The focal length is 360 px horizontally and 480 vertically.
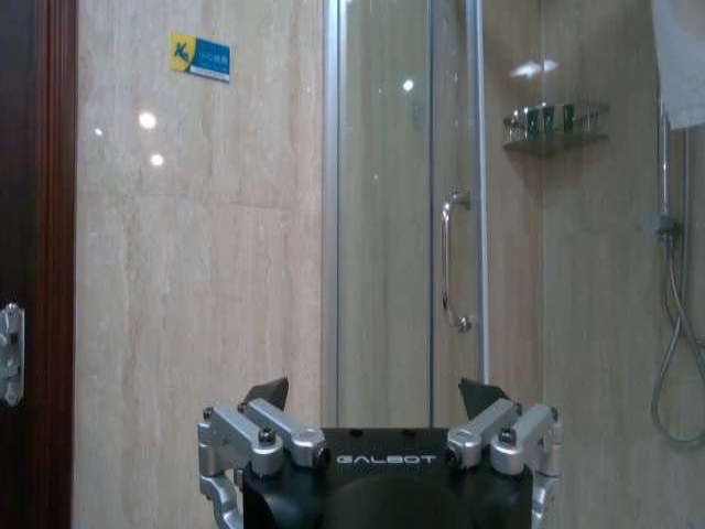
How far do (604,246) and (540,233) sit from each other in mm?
207

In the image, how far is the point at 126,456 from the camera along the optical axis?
28.24 inches

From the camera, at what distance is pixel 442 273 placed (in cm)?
55.2

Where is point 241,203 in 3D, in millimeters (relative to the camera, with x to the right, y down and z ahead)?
(-255, -112, 819)

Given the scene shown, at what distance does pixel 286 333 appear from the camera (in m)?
0.860

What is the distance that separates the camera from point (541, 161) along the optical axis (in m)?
1.270

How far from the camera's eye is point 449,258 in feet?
1.775

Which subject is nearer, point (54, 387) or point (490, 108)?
point (54, 387)

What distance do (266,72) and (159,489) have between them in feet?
2.380

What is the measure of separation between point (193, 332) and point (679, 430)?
1214 millimetres

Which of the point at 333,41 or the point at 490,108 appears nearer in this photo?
the point at 333,41

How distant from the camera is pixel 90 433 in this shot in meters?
0.693

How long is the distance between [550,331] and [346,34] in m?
0.980

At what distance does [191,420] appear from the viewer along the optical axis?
0.769 metres

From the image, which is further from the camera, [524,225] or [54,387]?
[524,225]

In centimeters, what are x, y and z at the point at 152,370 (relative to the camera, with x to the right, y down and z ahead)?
(-41.5, 15.7, 73.9)

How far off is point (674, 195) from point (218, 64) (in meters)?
1.168

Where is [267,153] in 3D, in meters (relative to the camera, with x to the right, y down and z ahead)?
(-0.204, -0.203, 0.847)

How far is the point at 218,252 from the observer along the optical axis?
79.6cm

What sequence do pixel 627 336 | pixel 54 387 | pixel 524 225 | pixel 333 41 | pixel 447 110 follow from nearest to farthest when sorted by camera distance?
pixel 447 110 → pixel 54 387 → pixel 333 41 → pixel 627 336 → pixel 524 225

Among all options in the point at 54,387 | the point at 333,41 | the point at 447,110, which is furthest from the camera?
the point at 333,41

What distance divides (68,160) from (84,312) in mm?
215

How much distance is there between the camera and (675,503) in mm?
925
